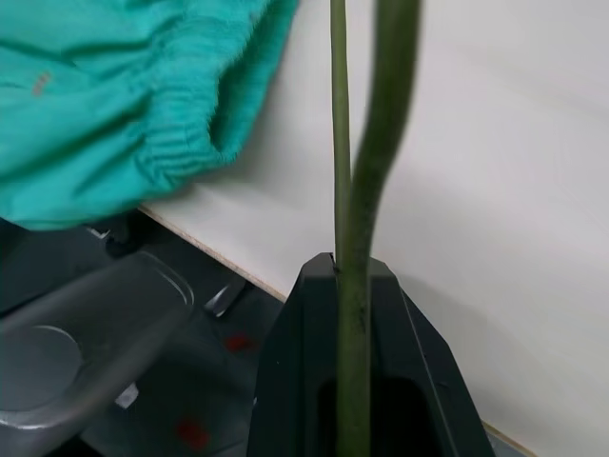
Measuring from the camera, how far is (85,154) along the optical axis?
4.62 inches

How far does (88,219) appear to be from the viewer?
0.124 meters

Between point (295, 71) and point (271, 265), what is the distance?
0.239ft

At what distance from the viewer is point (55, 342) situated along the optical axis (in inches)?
9.78

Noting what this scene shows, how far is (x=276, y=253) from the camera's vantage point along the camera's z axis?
14.1 centimetres

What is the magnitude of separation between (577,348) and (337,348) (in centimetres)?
12.7

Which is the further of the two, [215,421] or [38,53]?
[215,421]

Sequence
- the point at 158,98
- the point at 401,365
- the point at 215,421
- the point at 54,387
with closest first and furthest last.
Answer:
the point at 401,365
the point at 158,98
the point at 54,387
the point at 215,421

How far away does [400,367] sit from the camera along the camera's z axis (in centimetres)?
6.1

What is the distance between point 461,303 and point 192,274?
287mm

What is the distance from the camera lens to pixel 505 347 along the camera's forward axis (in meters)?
0.139

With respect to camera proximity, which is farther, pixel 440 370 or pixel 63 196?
pixel 63 196

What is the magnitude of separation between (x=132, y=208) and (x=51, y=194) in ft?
0.081

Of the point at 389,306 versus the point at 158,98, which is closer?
the point at 389,306

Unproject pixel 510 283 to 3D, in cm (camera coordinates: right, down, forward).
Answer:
(8.0, 2.1, 14.1)

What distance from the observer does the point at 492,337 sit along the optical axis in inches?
5.48

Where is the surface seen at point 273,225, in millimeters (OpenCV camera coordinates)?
(-10, -1, 141)

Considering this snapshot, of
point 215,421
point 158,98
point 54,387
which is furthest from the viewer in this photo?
point 215,421

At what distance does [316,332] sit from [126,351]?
0.261 metres

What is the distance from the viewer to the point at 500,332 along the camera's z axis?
5.49 inches

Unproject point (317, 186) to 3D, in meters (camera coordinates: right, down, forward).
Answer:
(0.006, -0.016, 0.141)

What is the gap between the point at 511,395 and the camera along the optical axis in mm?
138

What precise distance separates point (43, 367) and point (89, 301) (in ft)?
0.186
